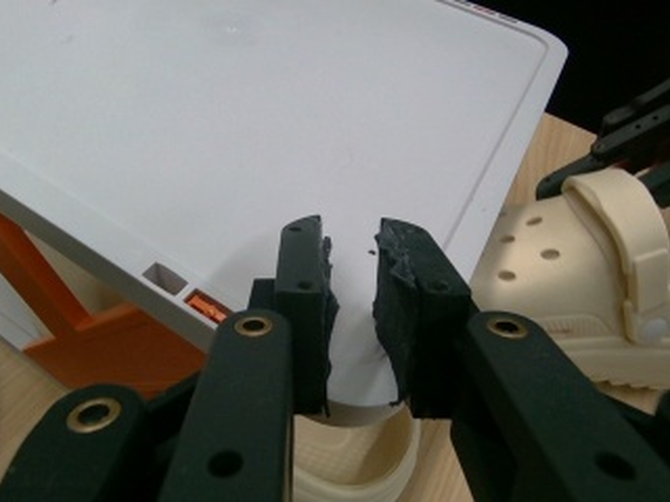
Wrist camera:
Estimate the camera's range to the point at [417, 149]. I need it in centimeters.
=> roughly 16.1 centimeters
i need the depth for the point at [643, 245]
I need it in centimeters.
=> roughly 22.8 centimeters
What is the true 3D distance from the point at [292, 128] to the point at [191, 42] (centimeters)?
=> roughly 6.4 centimeters
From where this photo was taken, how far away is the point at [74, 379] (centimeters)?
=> roughly 21.3 centimeters
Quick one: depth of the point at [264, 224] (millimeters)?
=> roughly 119 millimeters
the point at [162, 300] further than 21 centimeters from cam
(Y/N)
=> N
